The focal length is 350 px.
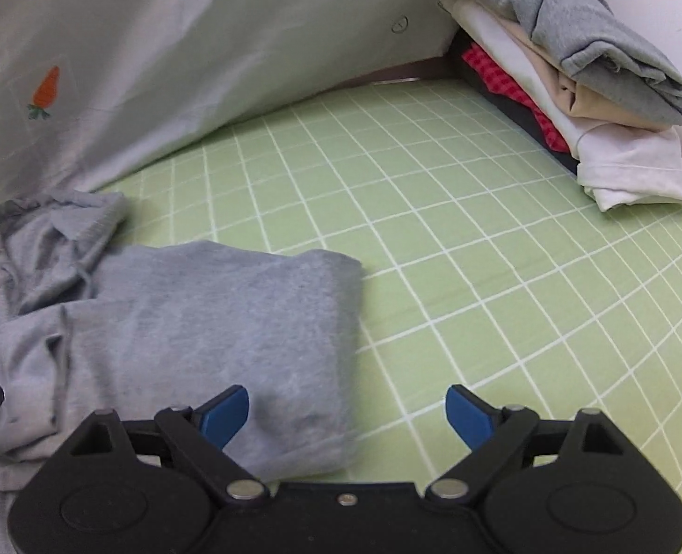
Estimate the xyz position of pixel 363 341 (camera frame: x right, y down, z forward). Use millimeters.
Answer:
(12, 36, 192)

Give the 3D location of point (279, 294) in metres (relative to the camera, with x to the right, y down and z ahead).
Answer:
(-0.036, 0.010, 0.201)

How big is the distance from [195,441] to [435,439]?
4.94 inches

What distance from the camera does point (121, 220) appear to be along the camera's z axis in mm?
285

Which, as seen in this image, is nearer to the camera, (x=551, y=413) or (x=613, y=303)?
(x=551, y=413)

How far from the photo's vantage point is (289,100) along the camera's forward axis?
14.83 inches

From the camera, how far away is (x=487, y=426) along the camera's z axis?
3.56 inches

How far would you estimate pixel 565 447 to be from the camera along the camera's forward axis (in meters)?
0.06

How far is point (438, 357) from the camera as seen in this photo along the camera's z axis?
182 mm

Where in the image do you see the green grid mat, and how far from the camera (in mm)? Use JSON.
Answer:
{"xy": [483, 269], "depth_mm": 218}

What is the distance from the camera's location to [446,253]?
0.749ft

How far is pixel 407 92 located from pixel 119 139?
1.166 feet

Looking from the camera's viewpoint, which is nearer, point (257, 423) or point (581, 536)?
point (581, 536)

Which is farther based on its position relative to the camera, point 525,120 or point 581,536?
point 525,120

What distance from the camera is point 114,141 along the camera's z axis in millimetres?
309

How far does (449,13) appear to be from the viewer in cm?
33.8

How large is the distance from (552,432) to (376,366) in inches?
4.60

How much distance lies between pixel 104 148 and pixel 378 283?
1.132 feet
